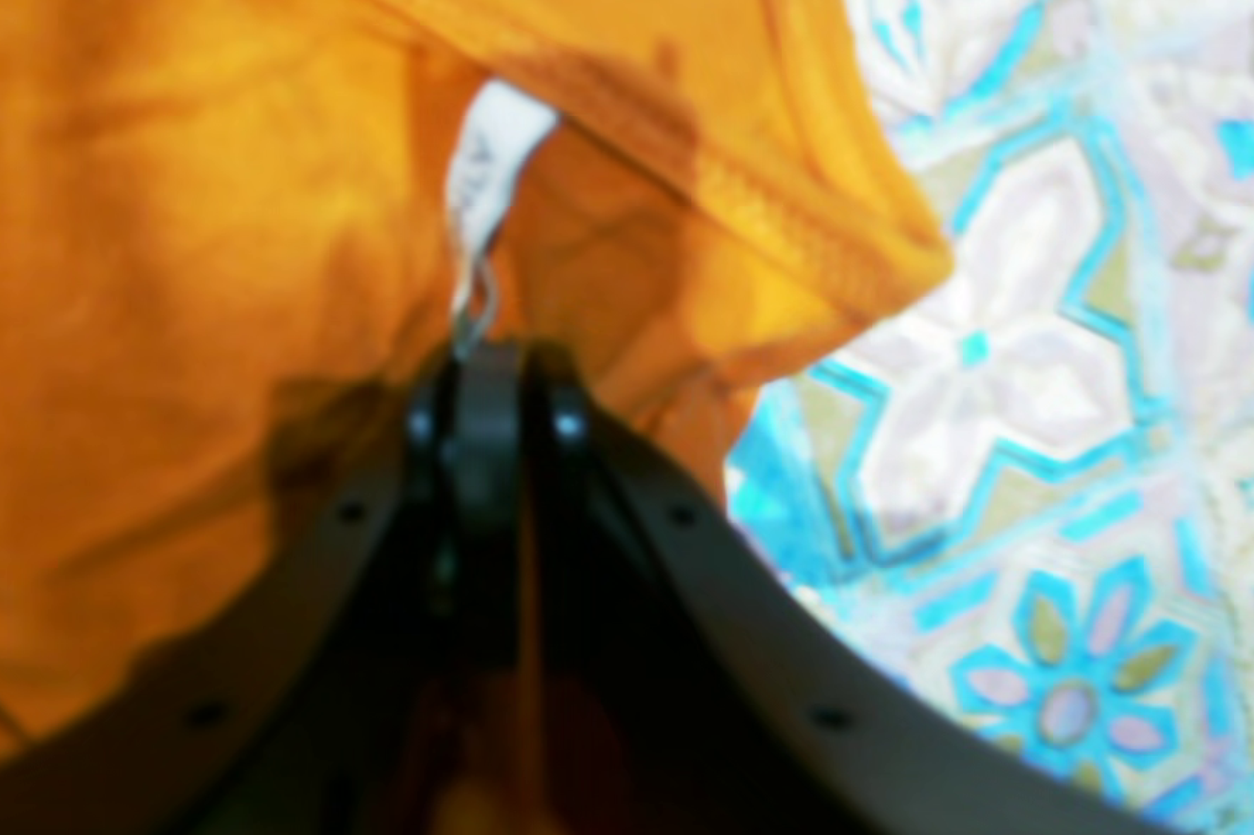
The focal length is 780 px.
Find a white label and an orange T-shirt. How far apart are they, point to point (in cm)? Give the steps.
White label: pixel (506, 127), depth ≈ 12.3 cm
Orange T-shirt: pixel (67, 276), depth ≈ 11.2 cm
Offset in the image plane ≈ 6.9 cm
Depth offset = 12.3 − 11.2 = 1.1 cm
Distance = √(offset in the image plane² + depth offset²) = √(6.9² + 1.1²) = 7.0 cm
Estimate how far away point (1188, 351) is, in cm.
17.2
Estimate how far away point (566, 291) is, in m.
0.128
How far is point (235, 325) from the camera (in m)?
0.119
